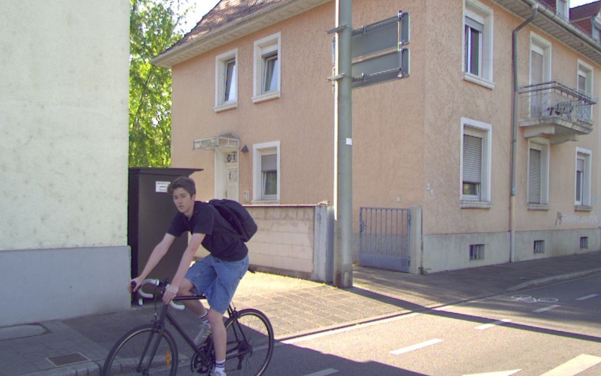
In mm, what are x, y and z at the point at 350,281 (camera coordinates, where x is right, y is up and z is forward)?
(917, -1687, 9644)

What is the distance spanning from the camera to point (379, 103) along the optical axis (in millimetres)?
13431

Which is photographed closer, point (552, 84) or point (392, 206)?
point (392, 206)

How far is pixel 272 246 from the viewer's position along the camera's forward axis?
1108 cm

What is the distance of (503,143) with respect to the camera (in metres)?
15.3

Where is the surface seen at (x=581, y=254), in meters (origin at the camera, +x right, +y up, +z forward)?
(9.35, -2.17, 17.90)

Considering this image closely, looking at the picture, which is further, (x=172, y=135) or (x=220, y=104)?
(x=172, y=135)

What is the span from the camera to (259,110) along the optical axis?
1682cm

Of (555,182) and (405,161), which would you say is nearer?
(405,161)

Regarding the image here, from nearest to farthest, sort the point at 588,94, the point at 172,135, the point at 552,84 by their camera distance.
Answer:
the point at 552,84
the point at 588,94
the point at 172,135

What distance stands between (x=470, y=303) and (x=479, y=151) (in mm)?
6760

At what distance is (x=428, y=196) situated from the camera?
1251 centimetres

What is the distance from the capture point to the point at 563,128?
1736 centimetres

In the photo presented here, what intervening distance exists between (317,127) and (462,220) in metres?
4.66

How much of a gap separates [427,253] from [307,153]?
15.3 ft

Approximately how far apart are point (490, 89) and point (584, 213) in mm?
8292

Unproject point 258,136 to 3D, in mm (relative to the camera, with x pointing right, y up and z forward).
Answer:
(-1395, 1637, 16788)

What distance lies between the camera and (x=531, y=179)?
54.7 ft

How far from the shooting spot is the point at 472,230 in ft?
45.9

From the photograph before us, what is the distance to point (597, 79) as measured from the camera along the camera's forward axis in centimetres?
2102

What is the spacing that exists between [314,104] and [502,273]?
21.9ft

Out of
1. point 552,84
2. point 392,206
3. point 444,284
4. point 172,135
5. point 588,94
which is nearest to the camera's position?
point 444,284

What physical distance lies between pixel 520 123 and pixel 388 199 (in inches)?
223
